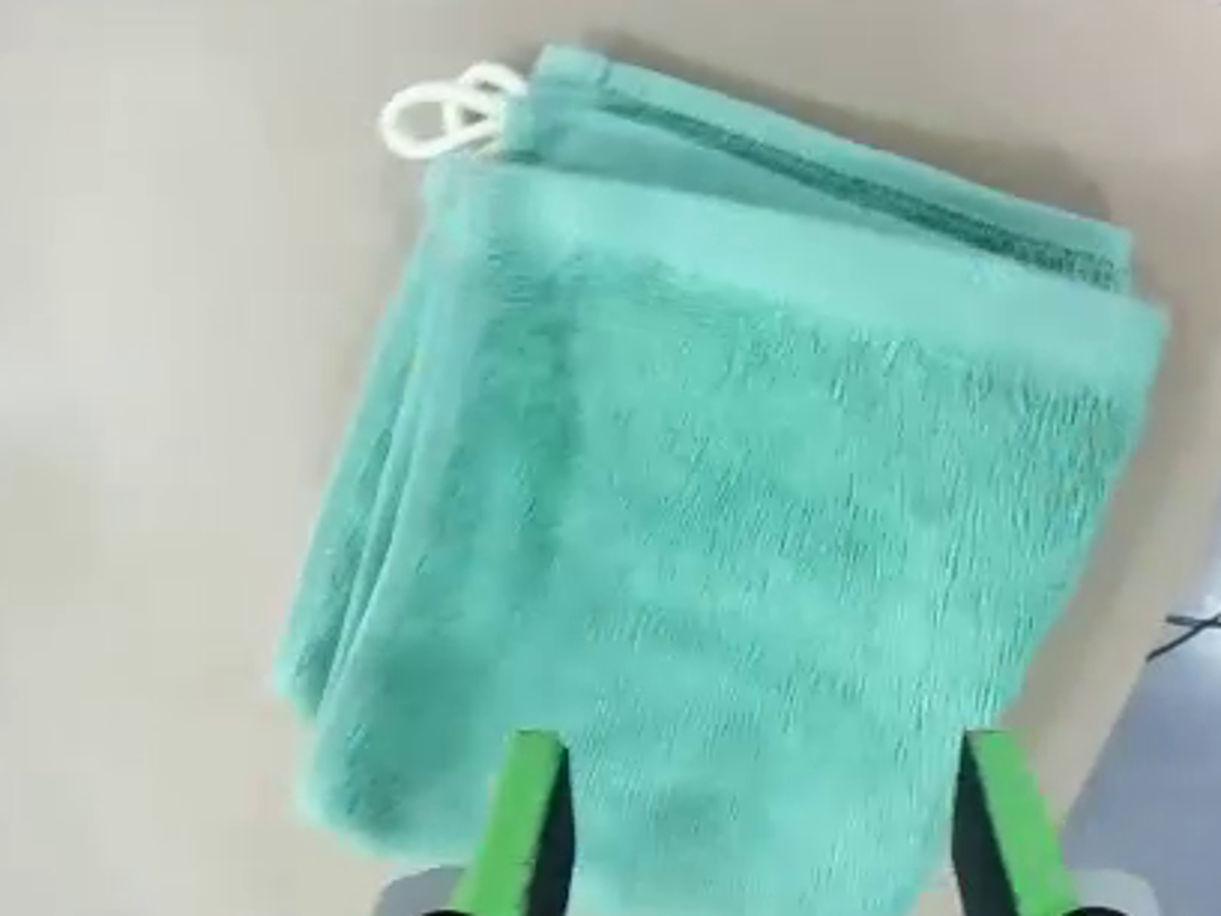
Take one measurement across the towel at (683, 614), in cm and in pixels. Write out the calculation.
True span ≈ 20.3 cm
Edge pixels: (590, 911), (836, 135)
Span in pixels = √((836 − 590)² + (911 − 135)²) = 814 px
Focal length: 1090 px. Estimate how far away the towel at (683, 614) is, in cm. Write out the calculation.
Depth = focal length × true span / span in pixels = 1090 × 20.3 / 814 = 27.2 cm
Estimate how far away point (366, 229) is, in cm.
30.4
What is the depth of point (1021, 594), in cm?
24.0
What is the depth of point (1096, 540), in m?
0.271
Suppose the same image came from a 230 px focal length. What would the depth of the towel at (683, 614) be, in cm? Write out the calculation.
Depth = focal length × true span / span in pixels = 230 × 20.3 / 814 = 5.7 cm
